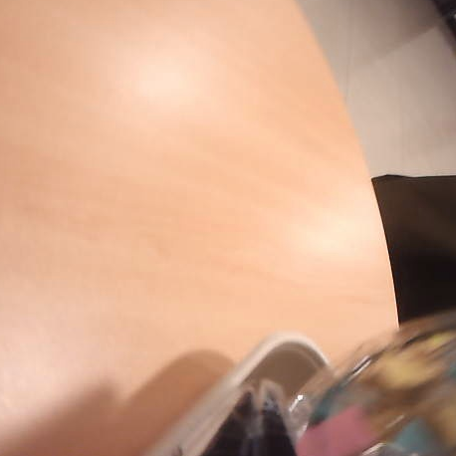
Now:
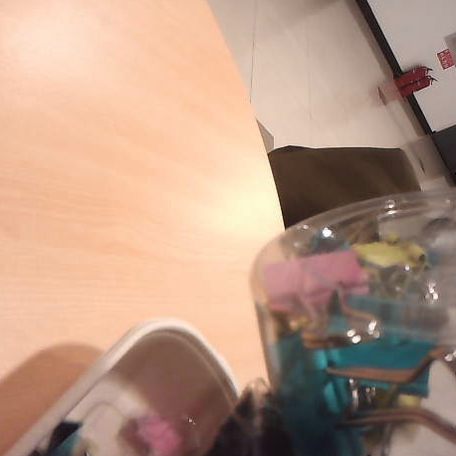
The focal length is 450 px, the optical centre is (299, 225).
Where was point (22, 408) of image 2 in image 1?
[166, 408]
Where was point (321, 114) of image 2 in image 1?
[413, 141]
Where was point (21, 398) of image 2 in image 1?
[166, 399]
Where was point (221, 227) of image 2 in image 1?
[330, 251]
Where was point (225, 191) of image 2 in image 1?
[333, 217]
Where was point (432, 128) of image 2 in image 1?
out of view
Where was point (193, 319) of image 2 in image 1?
[306, 338]
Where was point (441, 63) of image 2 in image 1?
out of view
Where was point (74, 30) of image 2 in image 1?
[210, 73]
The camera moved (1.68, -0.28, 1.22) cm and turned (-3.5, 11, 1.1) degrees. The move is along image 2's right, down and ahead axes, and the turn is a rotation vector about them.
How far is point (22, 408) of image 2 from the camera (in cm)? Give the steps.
In image 1: (166, 408)
Lens distortion: small
Without the rotation = (166, 408) rotated by (3.5, -11, -1.1) degrees = (73, 393)
Disparity in x = 73 - 22 = 51 px
Pixels from centre = 73 - 299 = -226 px
Depth = (focal length * move right - pixels from centre * move ahead) / disparity = (450 * 1.68 - (-226) * 1.22) / 51 = (756 - (-275.72)) / 51 = 1031.72 / 51 = 20.2 cm
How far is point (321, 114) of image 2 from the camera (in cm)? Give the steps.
In image 1: (413, 141)
Lens distortion: small
Without the rotation = (413, 141) rotated by (3.5, -11, -1.1) degrees = (323, 114)
Disparity in x = 323 - 321 = 2 px, too small to triangulate
Depth ~ 266.1 cm
